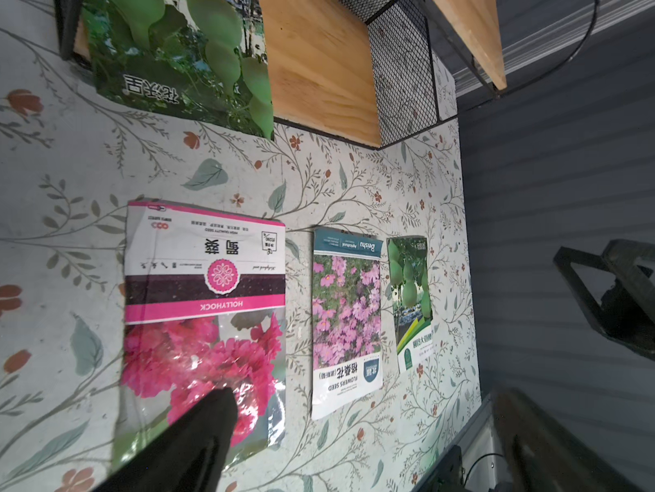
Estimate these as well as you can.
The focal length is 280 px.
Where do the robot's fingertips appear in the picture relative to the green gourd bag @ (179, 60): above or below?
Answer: below
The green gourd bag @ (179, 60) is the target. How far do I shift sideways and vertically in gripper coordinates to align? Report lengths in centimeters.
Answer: left 12.0 cm and up 10.8 cm
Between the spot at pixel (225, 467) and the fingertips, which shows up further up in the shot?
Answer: the fingertips
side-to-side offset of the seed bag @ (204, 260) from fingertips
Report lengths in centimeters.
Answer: left 11.2 cm
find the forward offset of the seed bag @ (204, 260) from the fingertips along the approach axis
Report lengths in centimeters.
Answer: 11.0 cm
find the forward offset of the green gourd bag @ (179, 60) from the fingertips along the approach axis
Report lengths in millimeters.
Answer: 152 mm
